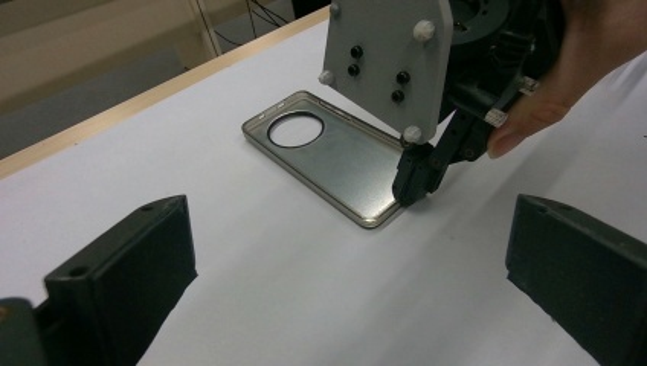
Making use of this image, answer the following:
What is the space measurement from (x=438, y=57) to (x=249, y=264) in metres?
0.17

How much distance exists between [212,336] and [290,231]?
8.1 centimetres

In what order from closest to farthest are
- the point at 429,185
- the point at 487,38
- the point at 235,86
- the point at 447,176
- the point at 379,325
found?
the point at 487,38
the point at 379,325
the point at 429,185
the point at 447,176
the point at 235,86

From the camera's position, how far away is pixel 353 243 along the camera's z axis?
0.714 feet

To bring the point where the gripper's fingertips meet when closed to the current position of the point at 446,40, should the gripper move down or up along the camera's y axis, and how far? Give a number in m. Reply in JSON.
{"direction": "up", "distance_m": 0.050}

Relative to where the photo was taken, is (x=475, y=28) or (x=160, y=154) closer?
(x=475, y=28)

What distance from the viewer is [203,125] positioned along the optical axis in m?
0.34

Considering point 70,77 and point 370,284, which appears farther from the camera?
point 70,77

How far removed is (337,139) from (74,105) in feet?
7.43

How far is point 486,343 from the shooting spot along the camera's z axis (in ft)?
0.54

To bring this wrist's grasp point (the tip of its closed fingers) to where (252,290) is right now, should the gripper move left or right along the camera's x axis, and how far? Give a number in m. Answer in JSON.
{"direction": "left", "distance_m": 0.053}

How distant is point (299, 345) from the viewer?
0.576 ft

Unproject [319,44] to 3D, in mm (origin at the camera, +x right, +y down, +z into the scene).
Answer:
(-5, -187, 447)

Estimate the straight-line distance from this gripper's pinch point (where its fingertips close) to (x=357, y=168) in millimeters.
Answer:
155

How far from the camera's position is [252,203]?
0.837 feet

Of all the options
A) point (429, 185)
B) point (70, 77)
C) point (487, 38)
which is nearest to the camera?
point (487, 38)

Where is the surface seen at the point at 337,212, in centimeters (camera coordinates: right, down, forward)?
(1.0, 2.1, 23.7)

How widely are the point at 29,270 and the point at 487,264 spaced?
1.023 ft

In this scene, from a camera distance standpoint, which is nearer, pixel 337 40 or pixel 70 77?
pixel 337 40

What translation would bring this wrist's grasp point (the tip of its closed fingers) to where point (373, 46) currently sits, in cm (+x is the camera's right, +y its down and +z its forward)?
(0.8, -5.6, 0.3)

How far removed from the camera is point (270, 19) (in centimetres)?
176.7

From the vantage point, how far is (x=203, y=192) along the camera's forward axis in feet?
0.89

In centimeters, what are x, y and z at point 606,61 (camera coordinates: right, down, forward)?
(10.4, -4.5, 12.1)

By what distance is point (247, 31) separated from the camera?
1989 mm

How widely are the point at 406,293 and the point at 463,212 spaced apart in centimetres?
7.2

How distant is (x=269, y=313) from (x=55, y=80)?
5.258 feet

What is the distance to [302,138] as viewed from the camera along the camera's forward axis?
306 mm
